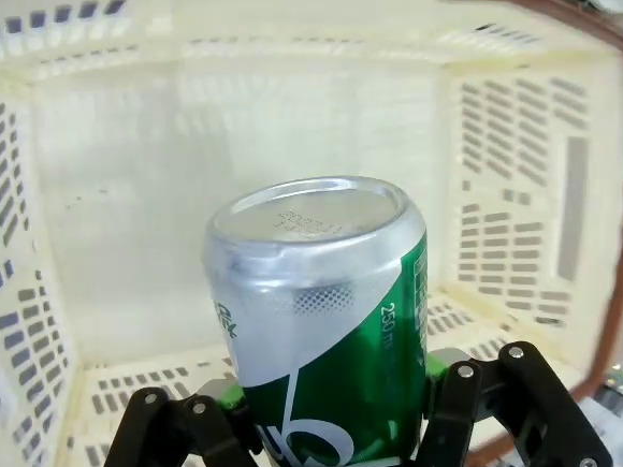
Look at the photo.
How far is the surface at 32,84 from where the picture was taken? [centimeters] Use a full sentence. The distance from the camera to the surface at 32,84 is 21.9 cm.
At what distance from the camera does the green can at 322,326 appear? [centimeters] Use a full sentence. The distance between the lens and the green can at 322,326 is 8.6 cm.
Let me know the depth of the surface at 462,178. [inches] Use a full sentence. The depth of the surface at 462,178 is 13.9 in.
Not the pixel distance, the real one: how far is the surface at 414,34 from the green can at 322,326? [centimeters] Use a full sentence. The 3D distance between the surface at 414,34 and the green can at 322,326 comes to 20.4 cm.
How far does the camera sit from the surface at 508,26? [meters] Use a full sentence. The surface at 508,26 appears at a camera distance of 0.168 m.
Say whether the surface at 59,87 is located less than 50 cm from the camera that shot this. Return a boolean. true
